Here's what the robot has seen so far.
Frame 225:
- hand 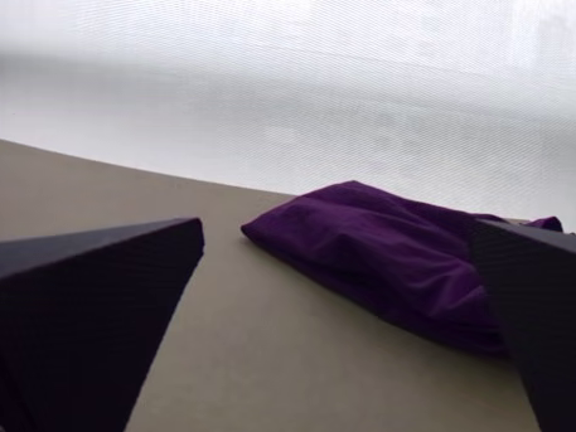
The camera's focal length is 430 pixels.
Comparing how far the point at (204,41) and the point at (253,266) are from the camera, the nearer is the point at (253,266).
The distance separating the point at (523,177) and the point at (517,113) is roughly 11 cm.
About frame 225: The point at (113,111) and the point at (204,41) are 20 cm apart.
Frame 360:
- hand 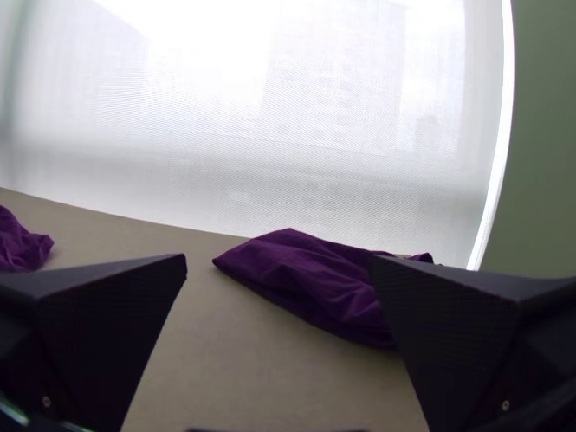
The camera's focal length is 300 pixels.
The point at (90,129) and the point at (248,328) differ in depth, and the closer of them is the point at (248,328).
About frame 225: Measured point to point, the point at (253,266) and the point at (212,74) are 35 cm apart.
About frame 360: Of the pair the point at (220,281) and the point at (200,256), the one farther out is the point at (200,256).
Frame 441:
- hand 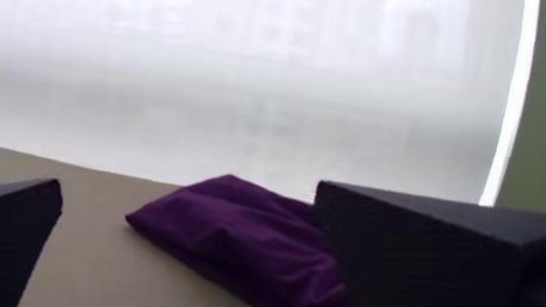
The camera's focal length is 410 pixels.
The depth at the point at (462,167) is 74 cm.
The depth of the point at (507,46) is 68 cm.
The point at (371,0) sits 62 cm from the camera.
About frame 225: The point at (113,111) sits 66 cm from the camera.
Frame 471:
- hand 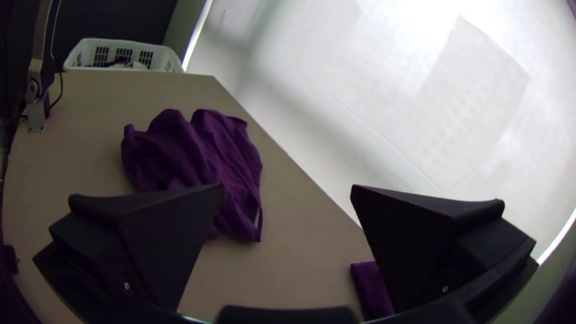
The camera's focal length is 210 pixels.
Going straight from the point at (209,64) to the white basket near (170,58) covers 22 cm.
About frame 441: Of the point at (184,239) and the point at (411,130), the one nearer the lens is the point at (184,239).
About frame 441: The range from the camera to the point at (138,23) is 59 cm.
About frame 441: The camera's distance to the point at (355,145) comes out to 69 cm.
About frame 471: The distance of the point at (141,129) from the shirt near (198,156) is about 21 cm.
